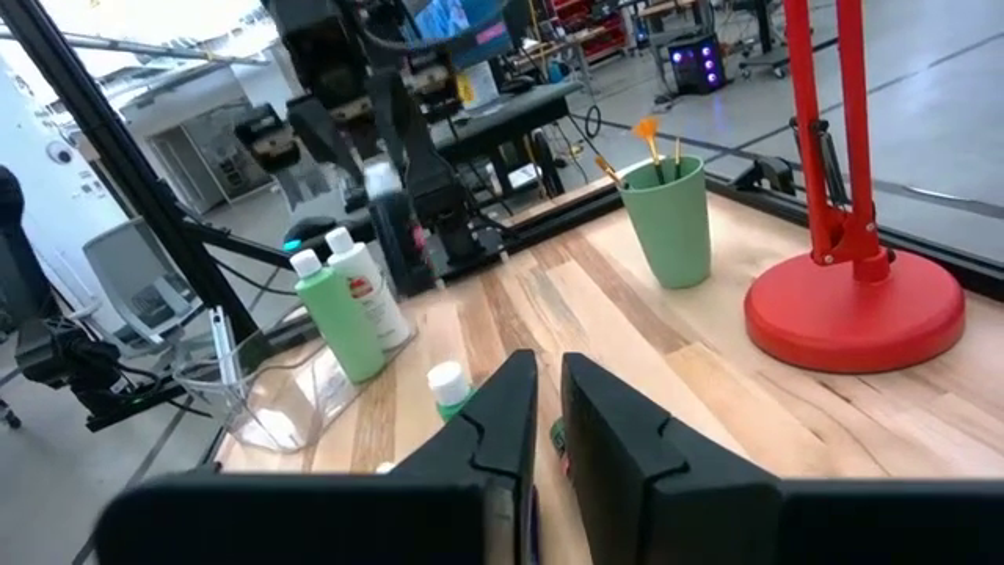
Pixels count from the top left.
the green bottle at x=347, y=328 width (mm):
53
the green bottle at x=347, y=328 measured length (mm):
171
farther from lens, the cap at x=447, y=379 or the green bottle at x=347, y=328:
green bottle
